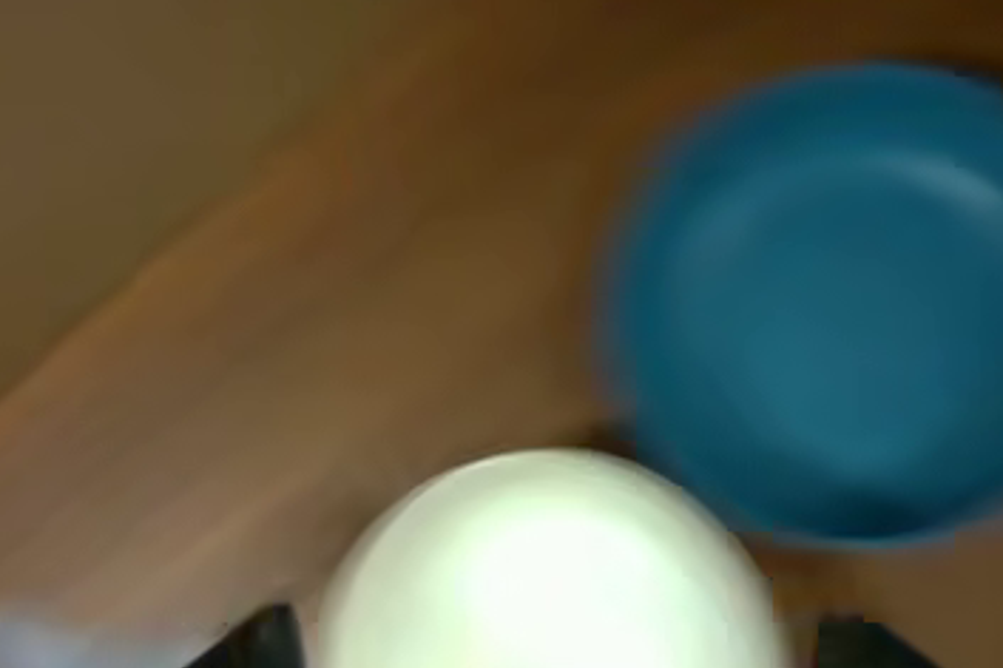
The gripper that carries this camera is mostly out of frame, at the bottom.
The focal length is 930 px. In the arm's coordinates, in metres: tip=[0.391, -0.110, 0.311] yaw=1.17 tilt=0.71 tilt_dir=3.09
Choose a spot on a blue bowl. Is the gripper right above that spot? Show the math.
Blue bowl: at (879, 297)
Where the gripper would land: (800, 563)
Gap right in the picture: about 0.040 m
Gap up in the picture: about 0.116 m
Picture right, in the arm's axes = (cos(yaw), sin(yaw)) = (cos(1.17), sin(1.17)) = (0.390, 0.921)
Picture up, in the arm's axes = (-sin(yaw), cos(yaw)) = (-0.921, 0.390)
Move = gap right * picture right + gap up * picture up = 0.040 * (0.390, 0.921) + 0.116 * (-0.921, 0.390) = (-0.091, 0.082) m
New position = tip + move = (0.391, -0.110) + (-0.091, 0.082) = (0.300, -0.028) m
Length of the move = sqrt((-0.091)^2 + 0.082^2) = 0.122 m
Lined up (within 0.02 m)? 0.122 >= 0.02, so no
